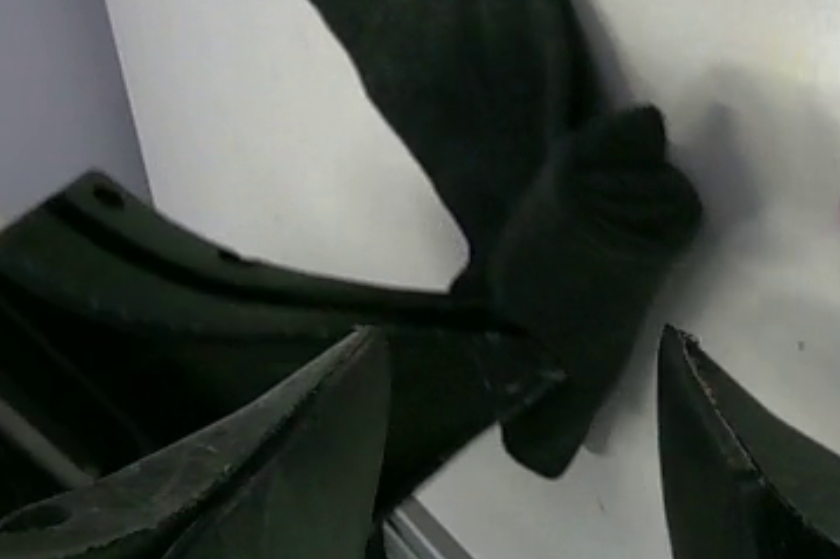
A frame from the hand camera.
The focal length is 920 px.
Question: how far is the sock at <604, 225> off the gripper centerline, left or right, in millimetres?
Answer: Best guess: 15 mm right.

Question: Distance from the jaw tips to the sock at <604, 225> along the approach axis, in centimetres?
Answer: About 3.3 cm.

